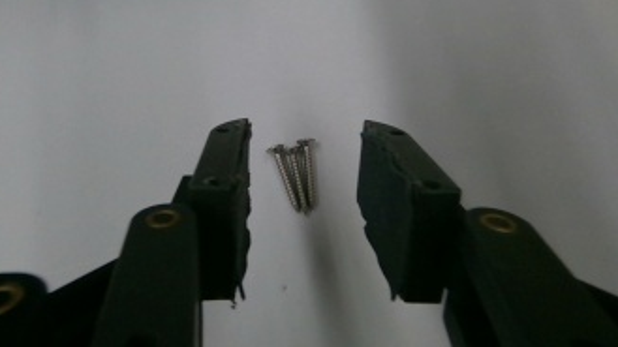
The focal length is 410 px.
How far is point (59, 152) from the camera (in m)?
0.17
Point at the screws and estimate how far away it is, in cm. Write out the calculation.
Location: (295, 173)
Edges: (292, 147), (294, 207)
Size in the image = √((294 − 292)² + (207 − 147)²) = 60 px
Real size ≈ 2.2 cm
Distance from the camera = focal length × real size / size in the image = 410 × 2.2 / 60 = 15.0 cm
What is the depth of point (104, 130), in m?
0.17
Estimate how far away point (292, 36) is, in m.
0.17
